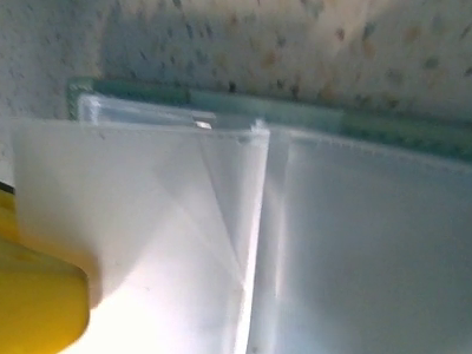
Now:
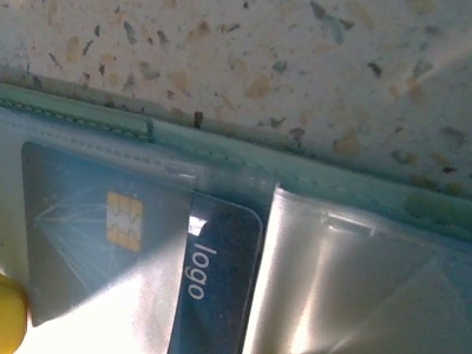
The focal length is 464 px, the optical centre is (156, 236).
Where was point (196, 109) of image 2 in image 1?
[230, 80]
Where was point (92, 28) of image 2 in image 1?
[167, 31]
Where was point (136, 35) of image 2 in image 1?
[193, 32]
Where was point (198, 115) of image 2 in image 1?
[232, 84]
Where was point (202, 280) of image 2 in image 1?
moved
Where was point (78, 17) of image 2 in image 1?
[159, 24]
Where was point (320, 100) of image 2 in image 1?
[307, 62]
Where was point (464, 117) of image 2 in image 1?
[399, 61]
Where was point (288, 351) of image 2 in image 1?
moved
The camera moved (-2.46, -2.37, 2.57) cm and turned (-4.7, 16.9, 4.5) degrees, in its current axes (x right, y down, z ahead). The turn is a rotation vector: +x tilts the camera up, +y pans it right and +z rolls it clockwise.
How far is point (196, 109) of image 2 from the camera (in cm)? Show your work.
Same point in image 1: (230, 80)
Lens distortion: small
With the camera's turn undone = (230, 80) rotated by (4.7, -16.9, -4.5) degrees = (78, 36)
Parallax in x = 78 - 196 = -118 px
Pixels from centre = 78 - 156 = -78 px
Depth = (focal length * move right - pixels from centre * move ahead) / parallax = (464 * (-2.46) - (-78) * 2.57) / (-118) = (-1141.44 - (-200.46)) / (-118) = -940.98 / (-118) = 8.0 cm
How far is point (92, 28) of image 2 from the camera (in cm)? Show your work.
Same point in image 1: (167, 31)
Lens distortion: small
With the camera's turn undone = (167, 31) rotated by (4.7, -16.9, -4.5) degrees = (5, -21)
Parallax in x = 5 - 92 = -87 px
Pixels from centre = 5 - 156 = -151 px
Depth = (focal length * move right - pixels from centre * move ahead) / parallax = (464 * (-2.46) - (-151) * 2.57) / (-87) = (-1141.44 - (-388.07)) / (-87) = -753.37 / (-87) = 8.7 cm
